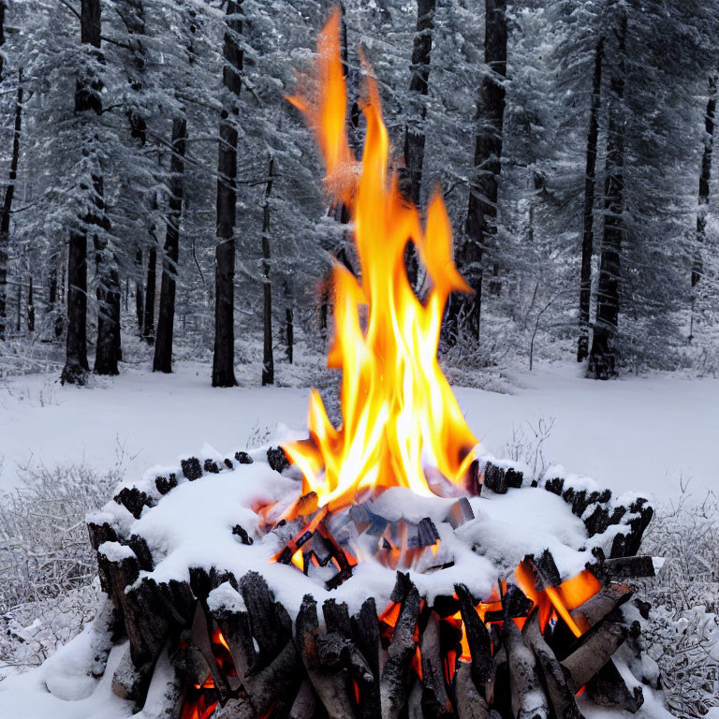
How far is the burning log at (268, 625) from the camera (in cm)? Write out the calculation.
Opposite edges: (249, 572), (273, 659)
Physical size ~ 30.9 cm
Size in pixels = sqrt((273 - 249)**2 + (659 - 572)**2) = 90 px
Focal length ~ 580 px
Distance from the camera = focal length * physical size / size in pixels = 580 * 30.9 / 90 = 199.1 cm
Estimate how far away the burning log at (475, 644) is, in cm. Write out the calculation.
Opposite edges: (463, 585), (483, 692)
Physical size ~ 36.5 cm
Size in pixels = sqrt((483 - 463)**2 + (692 - 585)**2) = 109 px
Distance from the camera = focal length * physical size / size in pixels = 580 * 36.5 / 109 = 194.2 cm
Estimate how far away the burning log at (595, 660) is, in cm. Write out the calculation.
Opposite edges: (624, 625), (571, 683)
Physical size ~ 26.8 cm
Size in pixels = sqrt((624 - 571)**2 + (683 - 625)**2) = 79 px
Distance from the camera = focal length * physical size / size in pixels = 580 * 26.8 / 79 = 196.8 cm
